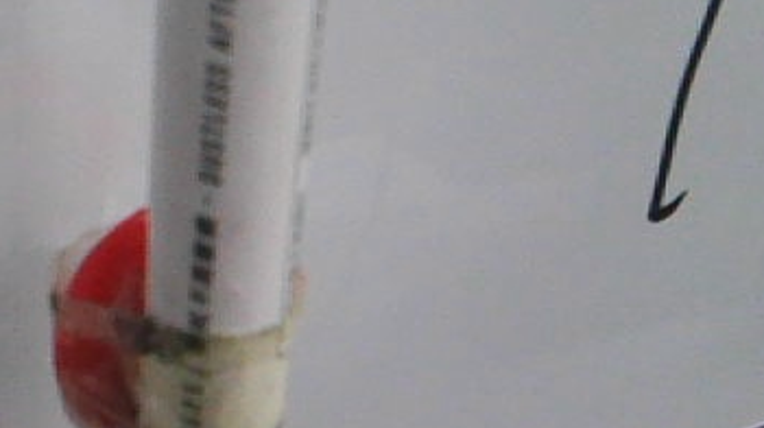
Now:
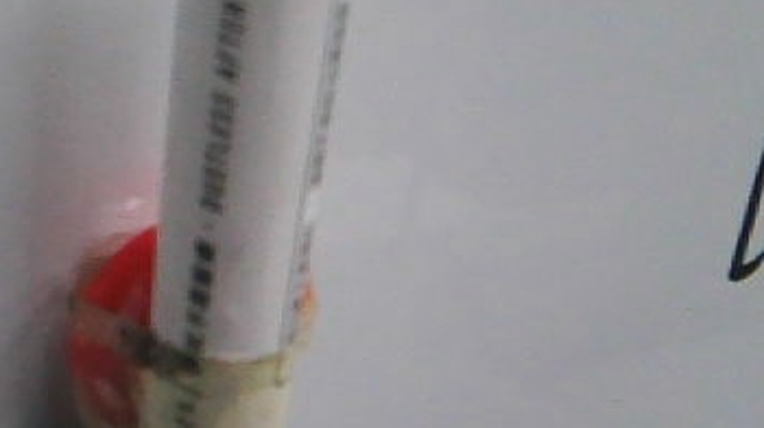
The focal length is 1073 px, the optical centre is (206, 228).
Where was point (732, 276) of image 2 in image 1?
[652, 217]
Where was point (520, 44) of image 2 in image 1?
[449, 2]
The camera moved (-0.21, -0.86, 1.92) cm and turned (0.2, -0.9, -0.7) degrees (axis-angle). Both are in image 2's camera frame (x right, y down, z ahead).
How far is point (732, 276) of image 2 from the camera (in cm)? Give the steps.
Same point in image 1: (652, 217)
Lens distortion: small
With the camera's turn undone = (652, 217) rotated by (-0.2, 0.9, 0.7) degrees = (672, 226)
Shift in x = 672 - 732 = -60 px
Pixels from centre = 672 - 206 = 466 px
Depth = (focal length * move right - pixels from centre * move ahead) / shift = (1073 * (-0.21) - 466 * 1.92) / (-60) = (-225.33 - 894.72) / (-60) = -1120.05 / (-60) = 18.7 cm
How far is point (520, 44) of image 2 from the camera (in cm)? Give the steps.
Same point in image 1: (449, 2)
Lens distortion: small
With the camera's turn undone = (449, 2) rotated by (-0.2, 0.9, 0.7) degrees = (469, 8)
Shift in x = 469 - 520 = -51 px
Pixels from centre = 469 - 206 = 263 px
Depth = (focal length * move right - pixels from centre * move ahead) / shift = (1073 * (-0.21) - 263 * 1.92) / (-51) = (-225.33 - 504.96) / (-51) = -730.29 / (-51) = 14.3 cm
